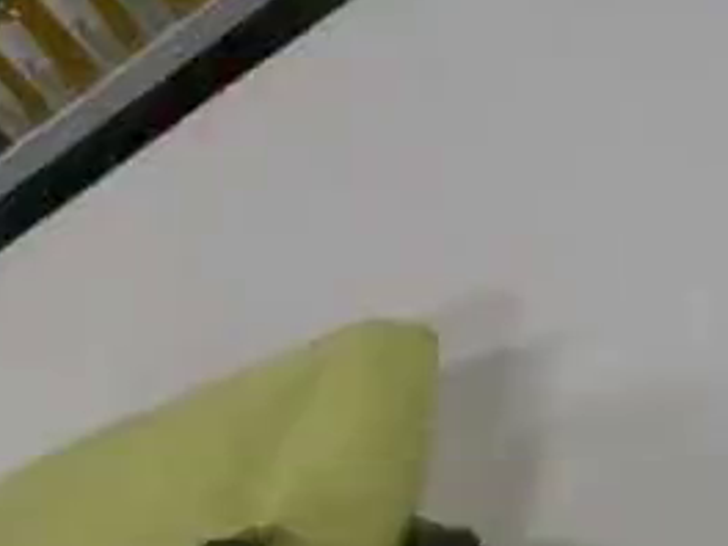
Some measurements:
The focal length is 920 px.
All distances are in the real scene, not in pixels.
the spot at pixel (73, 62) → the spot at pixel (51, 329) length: 0.691 m
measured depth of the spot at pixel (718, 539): 0.186 m
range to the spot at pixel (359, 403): 0.242 m
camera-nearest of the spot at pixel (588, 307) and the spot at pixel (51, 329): the spot at pixel (588, 307)
